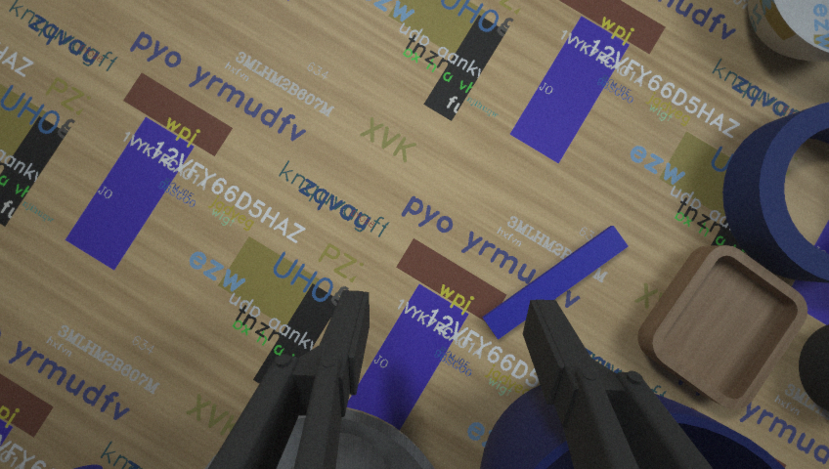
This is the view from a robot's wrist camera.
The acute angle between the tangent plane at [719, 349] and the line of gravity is 90°.
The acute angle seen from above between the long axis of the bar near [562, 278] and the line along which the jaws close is 38°.
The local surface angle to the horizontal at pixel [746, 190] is 90°.
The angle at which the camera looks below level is 88°.
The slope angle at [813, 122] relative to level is 0°.
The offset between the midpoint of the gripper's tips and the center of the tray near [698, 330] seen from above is 0.17 m.
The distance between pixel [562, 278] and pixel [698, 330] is 0.09 m.
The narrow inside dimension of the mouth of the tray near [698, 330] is 0.06 m.
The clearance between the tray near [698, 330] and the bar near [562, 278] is 0.04 m.
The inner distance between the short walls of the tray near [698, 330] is 0.07 m.
